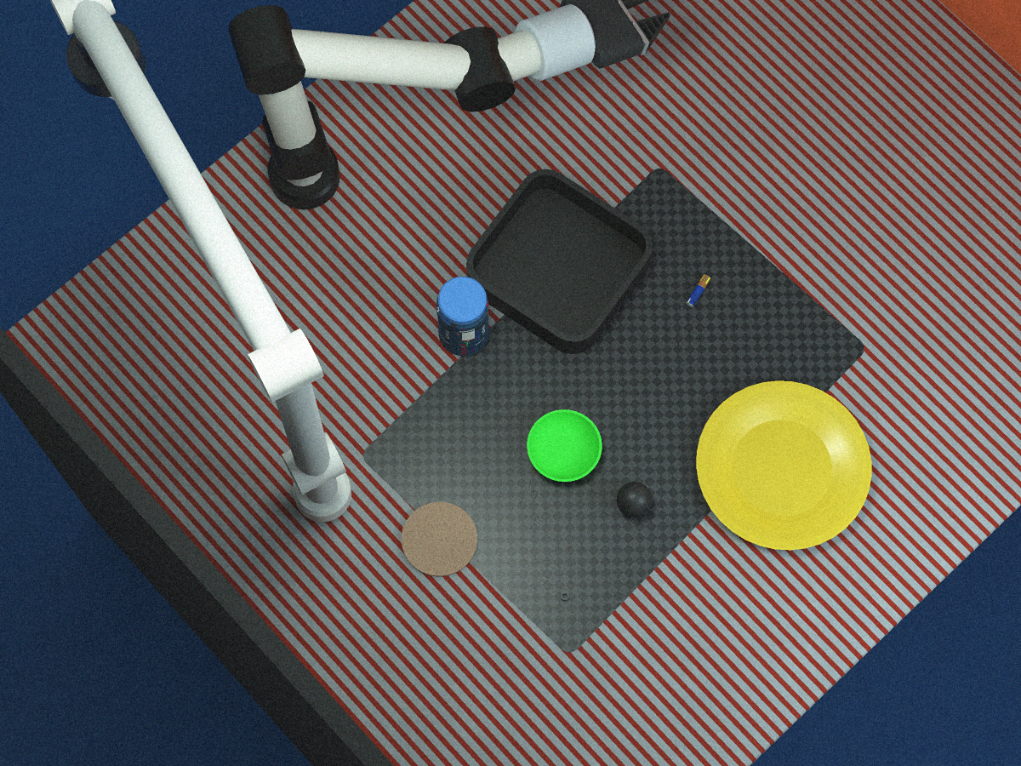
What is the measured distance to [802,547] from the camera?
2492 mm

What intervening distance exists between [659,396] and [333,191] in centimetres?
48.6

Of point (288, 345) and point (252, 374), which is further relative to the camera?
point (252, 374)

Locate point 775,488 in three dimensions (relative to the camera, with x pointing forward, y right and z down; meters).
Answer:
(2.529, 0.321, 0.127)

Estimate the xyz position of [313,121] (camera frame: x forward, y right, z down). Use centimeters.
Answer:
(252.8, -23.8, -31.6)

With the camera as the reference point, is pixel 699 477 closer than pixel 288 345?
No

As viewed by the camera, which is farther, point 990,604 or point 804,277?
point 990,604

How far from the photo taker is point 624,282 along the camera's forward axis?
2.563 meters

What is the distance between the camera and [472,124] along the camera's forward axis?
2.679 m

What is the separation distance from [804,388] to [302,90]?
70.5 centimetres

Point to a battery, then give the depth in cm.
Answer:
(698,290), 260.0 cm

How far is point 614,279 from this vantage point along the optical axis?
8.569 ft

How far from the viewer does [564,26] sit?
2.427m

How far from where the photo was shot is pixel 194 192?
83.26 inches

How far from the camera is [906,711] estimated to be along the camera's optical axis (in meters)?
3.275

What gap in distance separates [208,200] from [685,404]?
0.721 meters

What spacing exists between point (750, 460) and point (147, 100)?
0.855 metres

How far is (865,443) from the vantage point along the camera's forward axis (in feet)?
8.308

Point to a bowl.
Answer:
(564, 445)
